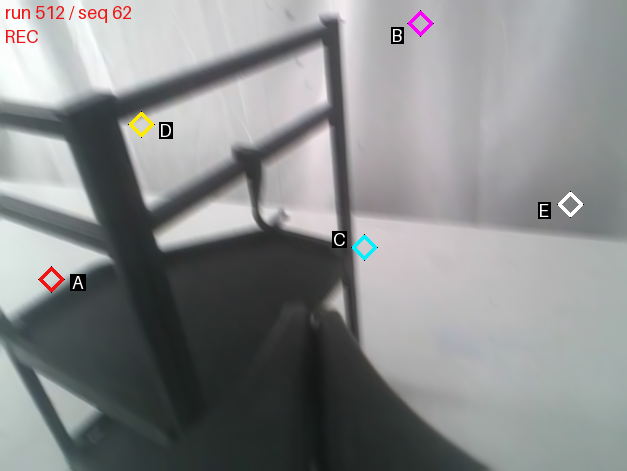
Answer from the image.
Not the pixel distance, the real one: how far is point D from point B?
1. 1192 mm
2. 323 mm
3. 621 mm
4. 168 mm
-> 3.
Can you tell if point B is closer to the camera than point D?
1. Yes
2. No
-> 1.
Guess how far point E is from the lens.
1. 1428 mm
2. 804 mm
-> 2.
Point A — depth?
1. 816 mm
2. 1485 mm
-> 1.
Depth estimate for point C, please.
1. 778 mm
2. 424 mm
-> 1.
